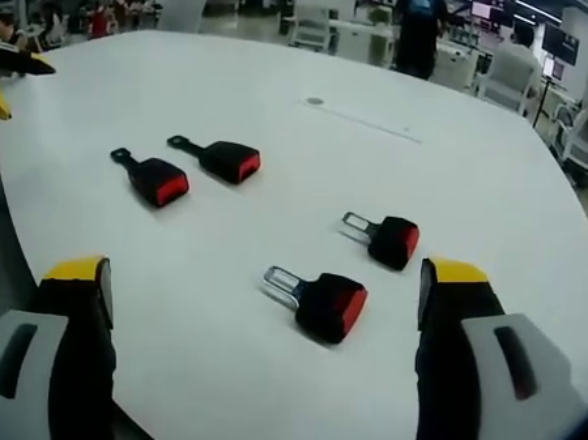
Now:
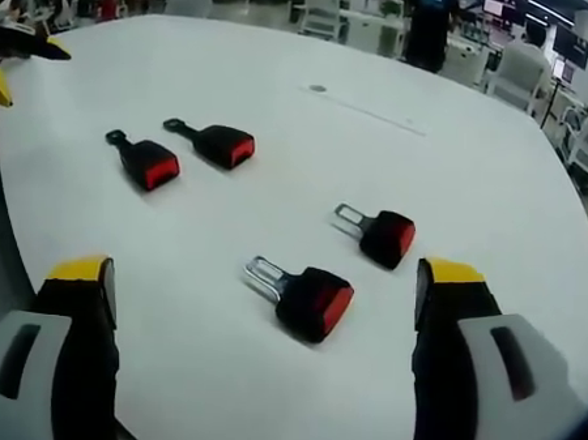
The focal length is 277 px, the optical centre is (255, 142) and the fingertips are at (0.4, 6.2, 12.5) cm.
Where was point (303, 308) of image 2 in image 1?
[321, 312]
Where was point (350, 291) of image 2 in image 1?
[365, 293]
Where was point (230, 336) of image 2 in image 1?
[252, 342]
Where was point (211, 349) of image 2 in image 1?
[234, 356]
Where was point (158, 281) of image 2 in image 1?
[176, 295]
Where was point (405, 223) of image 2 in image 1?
[410, 227]
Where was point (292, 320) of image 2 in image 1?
[310, 324]
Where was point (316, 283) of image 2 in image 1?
[332, 288]
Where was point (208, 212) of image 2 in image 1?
[220, 226]
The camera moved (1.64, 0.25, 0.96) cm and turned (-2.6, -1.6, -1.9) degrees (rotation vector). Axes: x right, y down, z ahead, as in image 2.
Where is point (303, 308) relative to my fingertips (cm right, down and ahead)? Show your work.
Match in image 1: (321, 312)
Lens distortion: too large to triangulate
Depth ≈ 17.0 cm
Right of the camera ≈ 3.4 cm
Down from the camera ≈ 11.9 cm
Offset = (right, down, depth) - fingertips = (3.4, 11.9, 17.0) - (0.4, 6.2, 12.5) = (3.0, 5.7, 4.5) cm
Is that point where the fingertips would close? no
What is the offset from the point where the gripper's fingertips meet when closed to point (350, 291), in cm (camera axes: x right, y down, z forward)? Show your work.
Match in image 1: (365, 293)
Lens distortion: too large to triangulate
Depth ≈ 17.9 cm
Right of the camera ≈ 7.3 cm
Down from the camera ≈ 11.3 cm
Offset = (right, down, depth) - fingertips = (7.3, 11.3, 17.9) - (0.4, 6.2, 12.5) = (6.9, 5.1, 5.4) cm
Is that point where the fingertips would close? no
